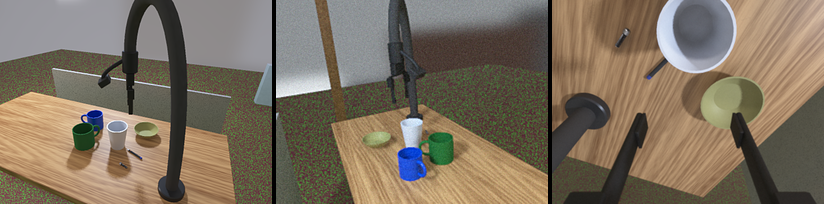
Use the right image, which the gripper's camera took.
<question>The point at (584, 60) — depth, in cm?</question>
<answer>~30.6 cm</answer>
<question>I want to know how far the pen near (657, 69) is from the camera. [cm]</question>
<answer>~30.3 cm</answer>
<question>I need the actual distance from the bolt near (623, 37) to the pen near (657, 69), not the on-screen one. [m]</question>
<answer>~0.076 m</answer>
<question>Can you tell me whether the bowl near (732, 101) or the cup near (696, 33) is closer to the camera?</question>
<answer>The cup</answer>
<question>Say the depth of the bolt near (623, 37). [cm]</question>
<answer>~27.3 cm</answer>
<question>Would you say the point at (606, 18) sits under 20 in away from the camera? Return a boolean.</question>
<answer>True</answer>
